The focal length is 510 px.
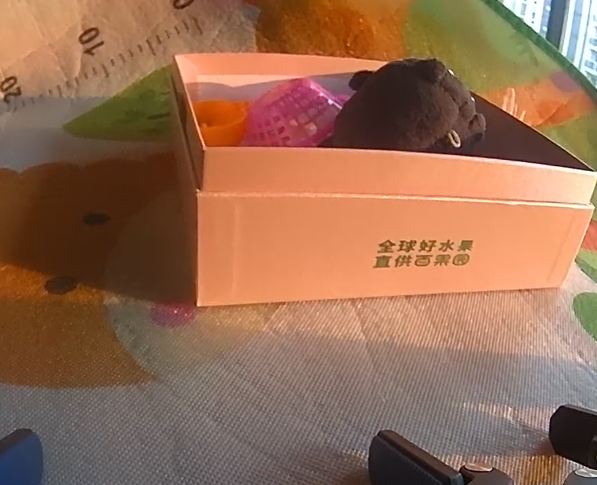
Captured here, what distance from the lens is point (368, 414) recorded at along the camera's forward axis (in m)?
0.165

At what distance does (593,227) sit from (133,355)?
0.326 meters

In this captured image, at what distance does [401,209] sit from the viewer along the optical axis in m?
0.198

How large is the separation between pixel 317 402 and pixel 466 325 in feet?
0.277

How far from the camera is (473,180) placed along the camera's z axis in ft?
0.664

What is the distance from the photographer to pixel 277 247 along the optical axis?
0.193 m

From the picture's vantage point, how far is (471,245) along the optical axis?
21.7 centimetres

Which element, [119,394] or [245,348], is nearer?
[119,394]

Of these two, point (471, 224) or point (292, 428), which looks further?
point (471, 224)

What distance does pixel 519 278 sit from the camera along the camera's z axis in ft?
0.778

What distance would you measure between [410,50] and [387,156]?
0.995ft

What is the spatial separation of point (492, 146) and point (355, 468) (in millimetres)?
211

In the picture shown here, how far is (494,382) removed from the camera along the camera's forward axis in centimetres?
18.5

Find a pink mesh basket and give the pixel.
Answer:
(288, 119)

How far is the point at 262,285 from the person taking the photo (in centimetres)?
20.0

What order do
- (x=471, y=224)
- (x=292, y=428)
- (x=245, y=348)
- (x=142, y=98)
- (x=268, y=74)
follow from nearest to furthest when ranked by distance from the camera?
1. (x=292, y=428)
2. (x=245, y=348)
3. (x=471, y=224)
4. (x=268, y=74)
5. (x=142, y=98)

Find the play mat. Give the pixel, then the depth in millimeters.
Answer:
[136,383], 163 millimeters

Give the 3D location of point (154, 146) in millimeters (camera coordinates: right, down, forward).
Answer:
(-99, -69, 344)

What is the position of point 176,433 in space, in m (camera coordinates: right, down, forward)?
(-0.038, 0.060, 0.148)
